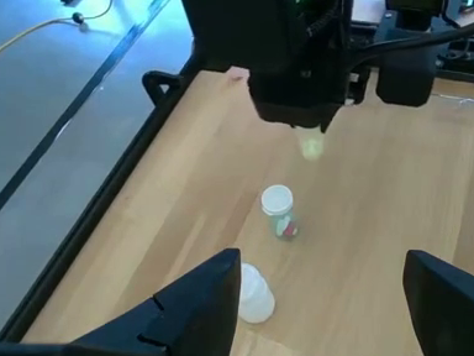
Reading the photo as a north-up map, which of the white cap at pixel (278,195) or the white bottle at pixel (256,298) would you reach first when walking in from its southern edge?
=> The white bottle.
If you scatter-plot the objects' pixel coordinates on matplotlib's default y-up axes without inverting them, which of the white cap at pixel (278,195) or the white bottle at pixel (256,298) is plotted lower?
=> The white cap.
